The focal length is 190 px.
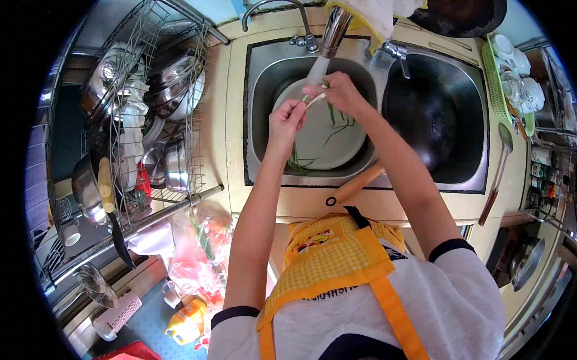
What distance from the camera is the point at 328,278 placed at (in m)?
0.20

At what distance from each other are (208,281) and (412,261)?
0.55 metres

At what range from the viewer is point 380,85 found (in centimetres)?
39.9

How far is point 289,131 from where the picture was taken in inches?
12.57

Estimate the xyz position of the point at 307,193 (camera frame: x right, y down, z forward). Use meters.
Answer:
(-0.001, 0.006, 0.481)

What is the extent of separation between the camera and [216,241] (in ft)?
1.63

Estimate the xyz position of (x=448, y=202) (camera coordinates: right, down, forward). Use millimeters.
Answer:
(421, 35, 434)

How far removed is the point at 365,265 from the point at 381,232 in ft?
0.65

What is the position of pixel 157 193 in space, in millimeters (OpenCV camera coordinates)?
(-465, 9, 436)

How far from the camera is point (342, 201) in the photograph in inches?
18.01

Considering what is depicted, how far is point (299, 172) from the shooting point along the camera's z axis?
0.47 meters

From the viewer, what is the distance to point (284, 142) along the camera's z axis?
12.71 inches

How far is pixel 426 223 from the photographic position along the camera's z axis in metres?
0.26

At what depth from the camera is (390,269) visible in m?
0.18

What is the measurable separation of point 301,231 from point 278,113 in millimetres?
262
